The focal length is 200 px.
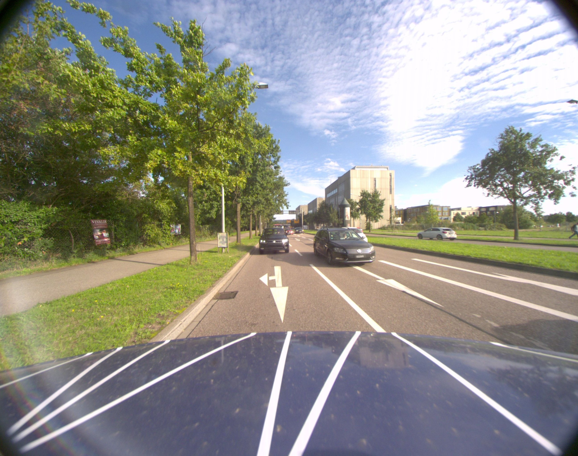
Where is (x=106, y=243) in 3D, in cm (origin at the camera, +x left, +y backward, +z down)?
(889, -984, 63)

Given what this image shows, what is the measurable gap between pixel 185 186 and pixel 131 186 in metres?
3.04

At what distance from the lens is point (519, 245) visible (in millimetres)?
17432

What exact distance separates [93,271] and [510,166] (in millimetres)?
29707

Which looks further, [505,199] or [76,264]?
[505,199]

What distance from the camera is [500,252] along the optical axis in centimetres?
958

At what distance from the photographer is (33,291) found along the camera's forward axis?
17.1 ft

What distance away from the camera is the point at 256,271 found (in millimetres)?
8158

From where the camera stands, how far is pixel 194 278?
6.34 m

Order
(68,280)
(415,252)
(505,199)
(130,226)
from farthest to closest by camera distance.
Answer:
(505,199), (130,226), (415,252), (68,280)

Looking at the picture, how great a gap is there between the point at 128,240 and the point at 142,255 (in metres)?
1.10

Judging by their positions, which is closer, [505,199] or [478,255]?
[478,255]

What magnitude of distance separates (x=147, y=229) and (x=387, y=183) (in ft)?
274

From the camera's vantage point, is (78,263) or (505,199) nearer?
(78,263)

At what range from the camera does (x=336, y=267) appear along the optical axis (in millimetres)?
8466

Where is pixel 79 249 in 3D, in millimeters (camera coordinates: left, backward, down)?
(8695, -8374, 814)

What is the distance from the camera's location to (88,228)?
9.18m

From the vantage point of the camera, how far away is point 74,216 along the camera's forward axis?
341 inches

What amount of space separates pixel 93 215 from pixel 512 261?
1857 centimetres

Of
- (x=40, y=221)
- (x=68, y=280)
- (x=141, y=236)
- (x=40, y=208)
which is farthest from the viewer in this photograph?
(x=141, y=236)

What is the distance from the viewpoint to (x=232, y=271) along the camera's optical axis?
300 inches

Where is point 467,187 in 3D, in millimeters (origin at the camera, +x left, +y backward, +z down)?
(-19527, -22315, -4686)

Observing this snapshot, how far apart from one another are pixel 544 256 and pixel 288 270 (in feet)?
34.7
